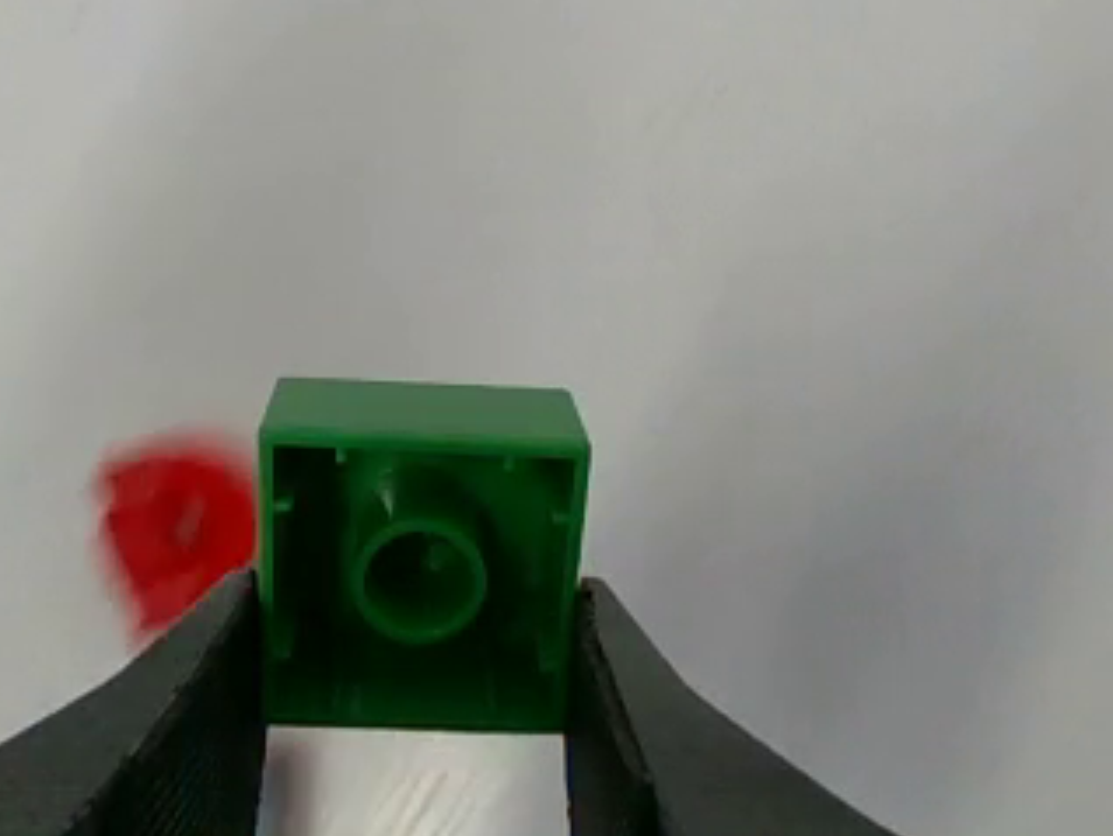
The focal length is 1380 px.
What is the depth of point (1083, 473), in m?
0.337
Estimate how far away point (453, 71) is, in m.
0.373
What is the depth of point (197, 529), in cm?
34.2
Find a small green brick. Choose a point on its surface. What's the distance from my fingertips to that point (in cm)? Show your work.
Where the fingertips would meet: at (416, 605), depth ≈ 14.9 cm
Small green brick: at (418, 505), depth ≈ 13.1 cm
Ahead = object depth - fingertip depth = 13.1 - 14.9 = -1.8 cm
Right of the fingertips ≈ 0.1 cm
Down from the fingertips ≈ -1.2 cm
Distance = √(ahead² + right² + down²) = √((-1.8)² + 0.1² + (-1.2)²) = 2.2 cm
